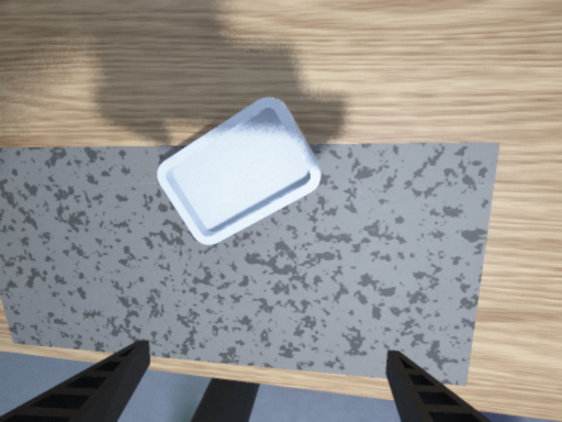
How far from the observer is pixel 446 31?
0.886 ft

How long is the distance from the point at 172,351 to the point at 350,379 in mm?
193

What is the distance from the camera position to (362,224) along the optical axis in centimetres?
32.1

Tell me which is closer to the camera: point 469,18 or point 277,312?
point 469,18

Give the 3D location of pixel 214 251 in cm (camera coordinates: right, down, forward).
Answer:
(-6.5, 3.9, 35.3)

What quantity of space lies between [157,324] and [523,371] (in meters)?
0.363

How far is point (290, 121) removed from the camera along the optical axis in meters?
0.290

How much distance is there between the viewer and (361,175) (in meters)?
0.310

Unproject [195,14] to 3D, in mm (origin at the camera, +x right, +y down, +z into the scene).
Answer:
(-70, -161, 296)

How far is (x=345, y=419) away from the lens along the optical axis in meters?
1.531

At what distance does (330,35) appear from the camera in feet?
0.932

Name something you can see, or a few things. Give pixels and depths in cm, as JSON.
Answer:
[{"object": "tray", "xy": [240, 171], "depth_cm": 32.4}]

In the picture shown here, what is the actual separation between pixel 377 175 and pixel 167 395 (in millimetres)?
1721

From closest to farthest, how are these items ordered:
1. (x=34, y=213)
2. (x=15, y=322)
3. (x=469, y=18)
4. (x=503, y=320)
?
(x=469, y=18), (x=503, y=320), (x=34, y=213), (x=15, y=322)

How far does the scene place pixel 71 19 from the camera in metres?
0.314

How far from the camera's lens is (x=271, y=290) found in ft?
1.165

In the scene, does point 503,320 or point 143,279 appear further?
point 143,279

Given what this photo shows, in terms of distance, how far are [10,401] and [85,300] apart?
6.761 ft
